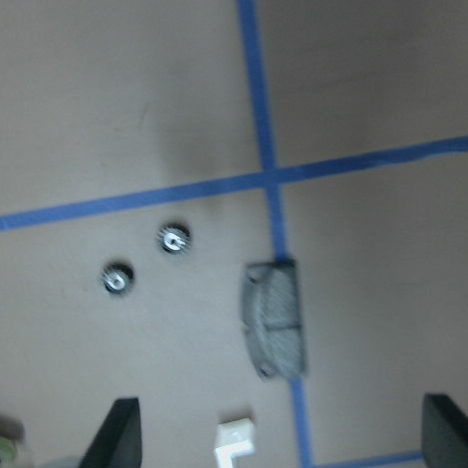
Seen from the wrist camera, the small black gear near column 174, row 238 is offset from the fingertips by 6 centimetres to the left.
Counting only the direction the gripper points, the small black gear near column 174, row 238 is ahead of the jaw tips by 14 centimetres.
